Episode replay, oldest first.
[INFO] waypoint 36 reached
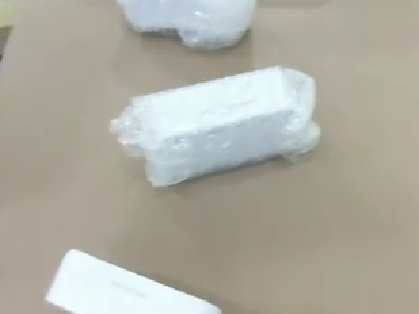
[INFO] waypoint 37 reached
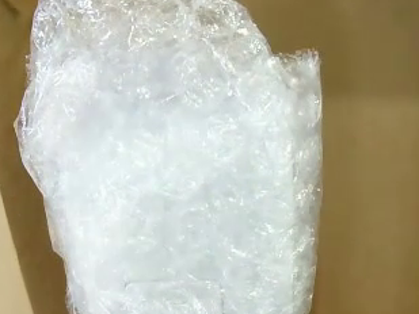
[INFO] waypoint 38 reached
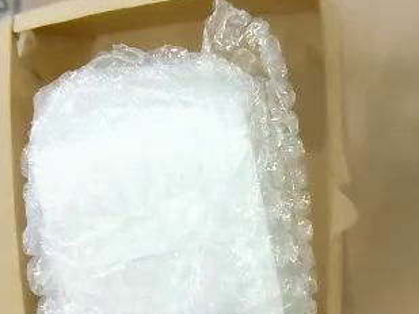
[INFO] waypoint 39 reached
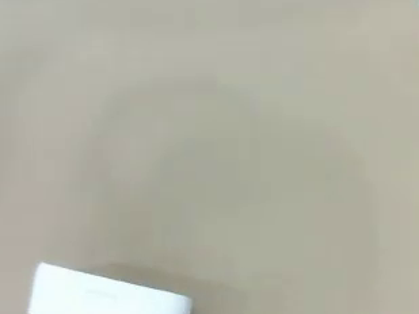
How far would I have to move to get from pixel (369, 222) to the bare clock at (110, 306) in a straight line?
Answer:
10.2 in
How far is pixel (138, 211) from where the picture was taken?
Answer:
19.0 in
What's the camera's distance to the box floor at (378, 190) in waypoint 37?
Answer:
8.9 in
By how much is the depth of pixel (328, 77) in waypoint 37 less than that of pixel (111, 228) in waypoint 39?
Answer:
10.3 in
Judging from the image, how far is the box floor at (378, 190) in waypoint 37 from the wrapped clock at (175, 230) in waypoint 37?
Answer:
6.3 in
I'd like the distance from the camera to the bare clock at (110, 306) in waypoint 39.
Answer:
15.2 in
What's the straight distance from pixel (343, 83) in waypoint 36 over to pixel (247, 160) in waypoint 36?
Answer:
6.0 in
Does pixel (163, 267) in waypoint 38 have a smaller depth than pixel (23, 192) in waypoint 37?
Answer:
yes
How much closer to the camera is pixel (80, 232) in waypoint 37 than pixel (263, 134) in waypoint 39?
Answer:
16.0 in
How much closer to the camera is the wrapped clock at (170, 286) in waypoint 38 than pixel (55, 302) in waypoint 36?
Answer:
10.4 in
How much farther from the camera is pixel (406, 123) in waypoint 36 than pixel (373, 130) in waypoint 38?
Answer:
8.0 in
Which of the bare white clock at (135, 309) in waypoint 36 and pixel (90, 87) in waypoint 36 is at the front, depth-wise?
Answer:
the bare white clock at (135, 309) in waypoint 36
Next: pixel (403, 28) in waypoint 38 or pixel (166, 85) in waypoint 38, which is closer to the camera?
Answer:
pixel (166, 85) in waypoint 38
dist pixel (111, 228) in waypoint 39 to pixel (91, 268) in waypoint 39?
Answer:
1.8 in
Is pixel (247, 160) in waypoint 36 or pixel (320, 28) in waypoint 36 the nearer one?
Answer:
pixel (247, 160) in waypoint 36
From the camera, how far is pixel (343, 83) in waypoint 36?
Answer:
20.8 in
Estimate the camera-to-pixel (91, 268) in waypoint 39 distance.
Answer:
18.4 in
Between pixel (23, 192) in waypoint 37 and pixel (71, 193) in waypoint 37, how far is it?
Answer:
4.3 in
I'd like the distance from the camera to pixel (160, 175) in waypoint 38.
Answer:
3.7 in
